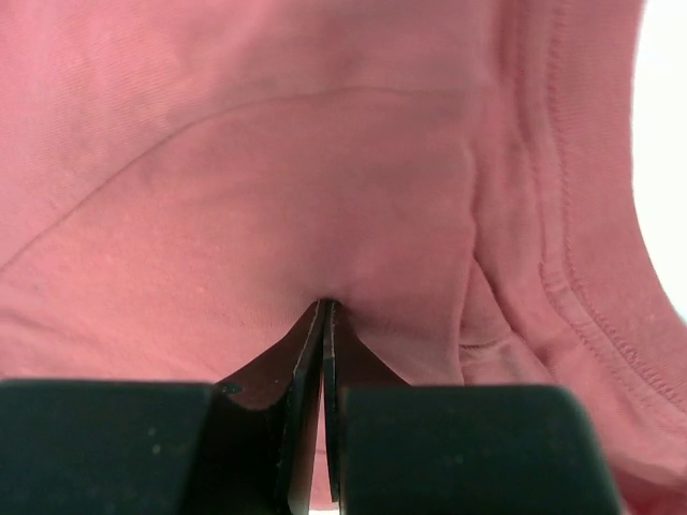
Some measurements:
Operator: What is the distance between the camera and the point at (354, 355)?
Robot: The point at (354, 355) has a depth from the camera of 9.3 centimetres.
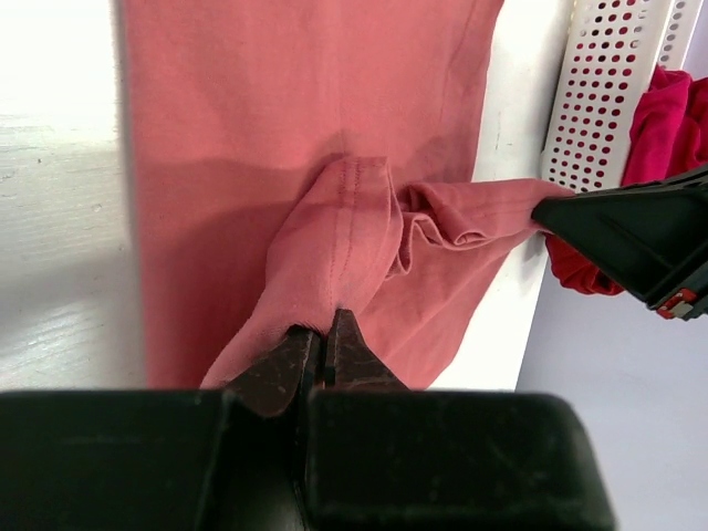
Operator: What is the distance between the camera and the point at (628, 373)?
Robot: The point at (628, 373) has a depth from the camera of 67.2 centimetres.
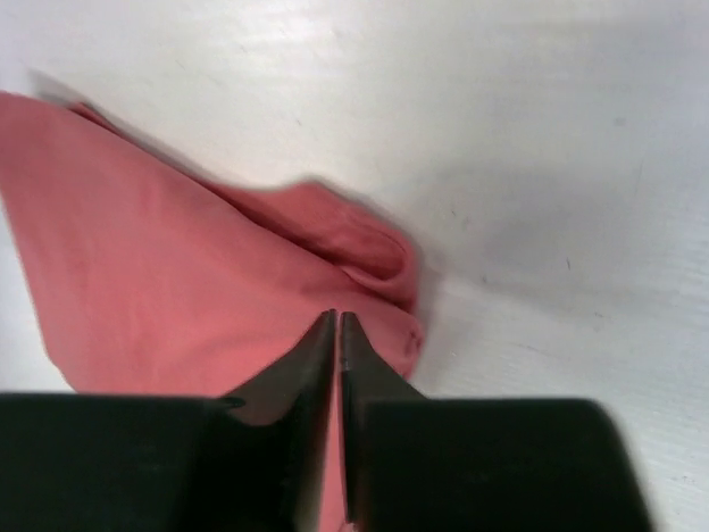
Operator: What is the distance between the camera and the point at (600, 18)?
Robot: The point at (600, 18) has a depth from the camera of 12.4 centimetres.
